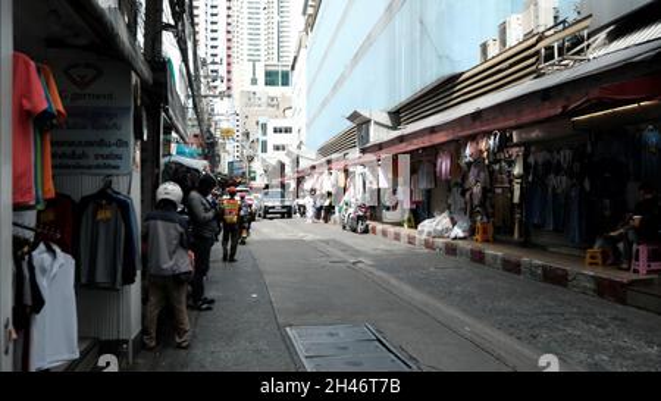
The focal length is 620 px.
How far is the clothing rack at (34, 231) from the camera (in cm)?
413.7
